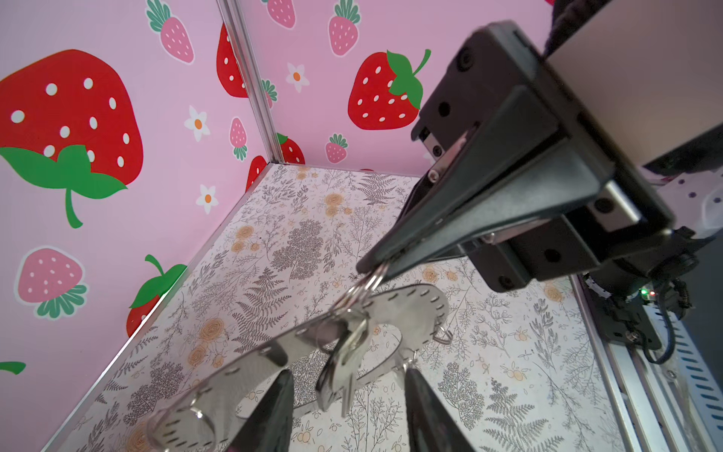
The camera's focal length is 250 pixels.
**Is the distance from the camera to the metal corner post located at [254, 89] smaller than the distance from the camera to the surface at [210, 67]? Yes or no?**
No.

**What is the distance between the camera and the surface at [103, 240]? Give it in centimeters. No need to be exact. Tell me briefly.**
In camera coordinates, the surface at [103, 240] has a depth of 40 cm.

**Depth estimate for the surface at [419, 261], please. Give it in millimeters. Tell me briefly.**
The depth of the surface at [419, 261] is 81 mm.

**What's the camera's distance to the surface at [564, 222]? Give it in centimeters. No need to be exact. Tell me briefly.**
The surface at [564, 222] has a depth from the camera of 10 cm.

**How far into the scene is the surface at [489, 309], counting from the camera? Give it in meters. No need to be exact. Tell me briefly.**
Seen from the camera, the surface at [489, 309] lies at a depth of 0.42 m.

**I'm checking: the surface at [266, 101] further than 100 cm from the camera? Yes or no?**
No.

